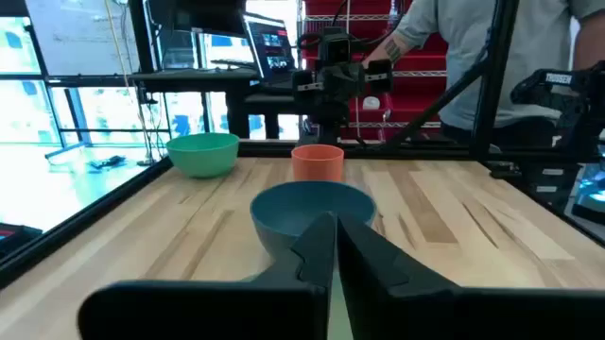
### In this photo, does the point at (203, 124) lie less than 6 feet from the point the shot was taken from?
No.

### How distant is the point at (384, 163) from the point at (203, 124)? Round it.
10 feet.

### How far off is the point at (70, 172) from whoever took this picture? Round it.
10 feet.

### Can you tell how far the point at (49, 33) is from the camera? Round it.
9 feet.

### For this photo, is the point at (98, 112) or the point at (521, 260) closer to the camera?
The point at (521, 260).

